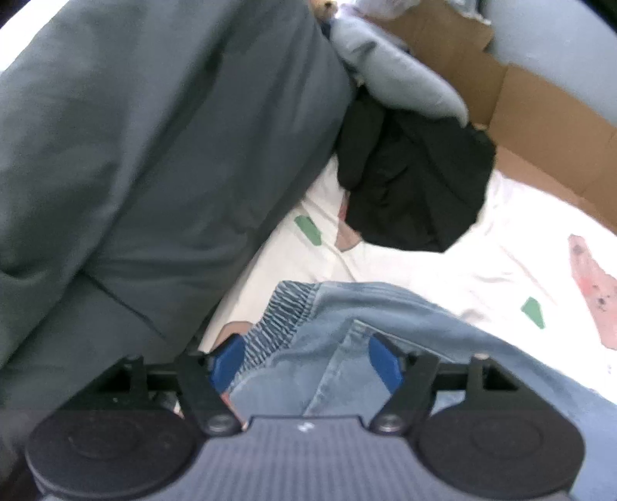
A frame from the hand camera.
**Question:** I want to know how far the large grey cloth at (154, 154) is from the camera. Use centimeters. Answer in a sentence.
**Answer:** Along the camera's viewing axis, the large grey cloth at (154, 154) is 22 centimeters out.

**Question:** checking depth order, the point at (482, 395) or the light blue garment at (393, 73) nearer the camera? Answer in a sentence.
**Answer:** Of the point at (482, 395) and the light blue garment at (393, 73), the lower depth value goes to the point at (482, 395).

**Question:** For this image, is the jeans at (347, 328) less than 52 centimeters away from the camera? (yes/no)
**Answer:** yes

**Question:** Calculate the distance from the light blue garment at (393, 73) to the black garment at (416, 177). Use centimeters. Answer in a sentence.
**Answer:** Measured in 3D, the distance from the light blue garment at (393, 73) to the black garment at (416, 177) is 13 centimeters.

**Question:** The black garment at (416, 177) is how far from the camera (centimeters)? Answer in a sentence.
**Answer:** The camera's distance to the black garment at (416, 177) comes out to 32 centimeters.

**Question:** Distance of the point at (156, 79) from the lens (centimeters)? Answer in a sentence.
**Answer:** The point at (156, 79) sits 18 centimeters from the camera.

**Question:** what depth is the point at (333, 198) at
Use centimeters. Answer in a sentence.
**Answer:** The range from the camera to the point at (333, 198) is 35 centimeters.

